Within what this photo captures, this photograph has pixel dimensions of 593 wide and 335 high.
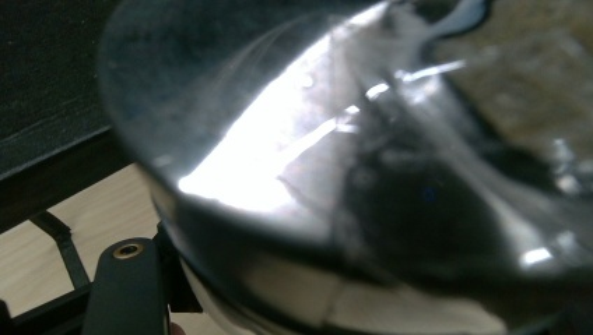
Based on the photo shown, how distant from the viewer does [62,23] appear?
144 mm

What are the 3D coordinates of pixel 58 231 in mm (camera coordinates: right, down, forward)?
(-242, 64, 305)

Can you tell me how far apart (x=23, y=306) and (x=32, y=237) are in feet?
0.242

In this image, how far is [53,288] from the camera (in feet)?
0.904

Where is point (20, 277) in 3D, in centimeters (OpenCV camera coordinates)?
(-26.0, 10.3, 28.4)

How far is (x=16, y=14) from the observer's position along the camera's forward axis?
0.491 feet

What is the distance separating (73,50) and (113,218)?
0.802ft

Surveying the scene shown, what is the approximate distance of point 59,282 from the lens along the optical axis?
278 mm

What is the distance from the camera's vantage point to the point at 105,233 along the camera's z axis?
0.309 metres

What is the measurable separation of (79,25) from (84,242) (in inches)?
9.68

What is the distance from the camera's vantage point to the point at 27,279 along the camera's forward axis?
0.281 metres

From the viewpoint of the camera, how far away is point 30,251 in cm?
30.1

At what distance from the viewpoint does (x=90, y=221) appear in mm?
320

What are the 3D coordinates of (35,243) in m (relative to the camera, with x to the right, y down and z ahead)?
(-0.266, 0.077, 0.306)

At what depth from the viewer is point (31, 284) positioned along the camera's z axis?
279 mm
